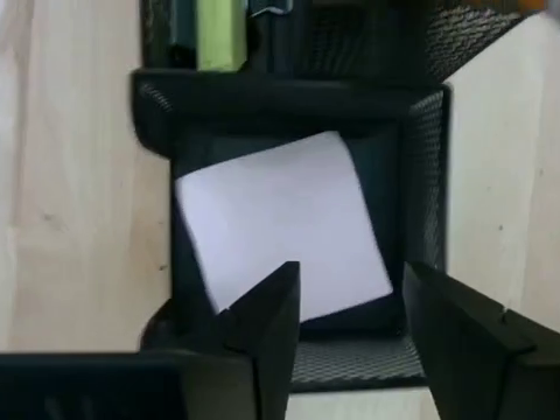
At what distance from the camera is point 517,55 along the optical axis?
0.579 ft

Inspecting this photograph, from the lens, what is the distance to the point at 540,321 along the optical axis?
0.180 metres

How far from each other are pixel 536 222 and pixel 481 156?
0.145 feet

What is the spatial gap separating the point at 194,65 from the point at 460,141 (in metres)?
0.126

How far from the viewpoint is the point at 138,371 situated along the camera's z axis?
1.40 inches

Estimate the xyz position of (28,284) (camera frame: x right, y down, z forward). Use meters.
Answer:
(-0.111, 0.033, 0.175)

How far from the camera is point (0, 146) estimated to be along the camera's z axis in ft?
0.570

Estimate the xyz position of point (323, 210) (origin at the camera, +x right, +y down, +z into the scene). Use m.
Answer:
(0.020, 0.000, 0.171)

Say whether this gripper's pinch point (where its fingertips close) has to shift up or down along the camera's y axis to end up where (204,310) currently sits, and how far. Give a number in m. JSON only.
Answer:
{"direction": "down", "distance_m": 0.026}

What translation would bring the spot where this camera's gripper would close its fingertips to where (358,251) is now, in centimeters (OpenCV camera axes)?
(1.6, 0.0, 6.4)

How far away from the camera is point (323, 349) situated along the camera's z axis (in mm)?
167

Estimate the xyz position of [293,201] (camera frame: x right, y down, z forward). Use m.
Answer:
(0.006, -0.004, 0.170)

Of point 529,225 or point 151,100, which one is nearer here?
point 151,100

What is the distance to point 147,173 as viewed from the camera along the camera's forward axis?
0.574 feet

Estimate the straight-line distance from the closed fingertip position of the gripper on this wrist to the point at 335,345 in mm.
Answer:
74

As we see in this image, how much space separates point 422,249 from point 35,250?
173mm

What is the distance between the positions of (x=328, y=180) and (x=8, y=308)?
0.152 m

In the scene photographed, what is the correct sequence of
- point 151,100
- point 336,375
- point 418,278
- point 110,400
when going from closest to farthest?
point 110,400
point 418,278
point 151,100
point 336,375

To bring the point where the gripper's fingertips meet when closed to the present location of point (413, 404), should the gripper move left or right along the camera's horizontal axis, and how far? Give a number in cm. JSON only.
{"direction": "right", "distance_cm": 4.6}

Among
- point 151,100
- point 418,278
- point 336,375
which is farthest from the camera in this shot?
point 336,375

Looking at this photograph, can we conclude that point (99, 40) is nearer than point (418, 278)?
No

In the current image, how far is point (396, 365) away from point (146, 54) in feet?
0.559

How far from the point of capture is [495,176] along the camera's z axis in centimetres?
17.8

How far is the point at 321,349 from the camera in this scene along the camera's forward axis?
16.7cm

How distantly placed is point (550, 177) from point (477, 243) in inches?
1.99

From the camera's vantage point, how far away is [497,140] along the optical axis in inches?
6.98

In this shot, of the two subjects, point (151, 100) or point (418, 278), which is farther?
point (151, 100)
